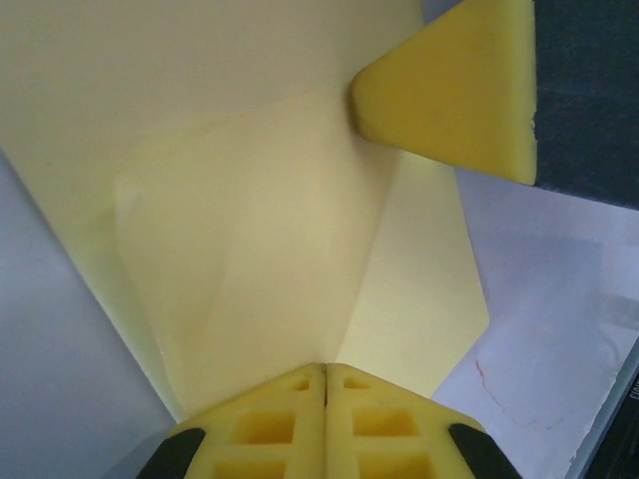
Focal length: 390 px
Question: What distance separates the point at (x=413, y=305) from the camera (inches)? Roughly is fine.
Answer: About 5 in.

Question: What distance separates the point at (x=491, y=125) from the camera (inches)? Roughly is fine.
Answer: About 3 in.

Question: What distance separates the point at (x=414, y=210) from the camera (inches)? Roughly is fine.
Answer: About 4 in.

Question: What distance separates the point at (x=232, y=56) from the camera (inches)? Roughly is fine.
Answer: About 3 in.

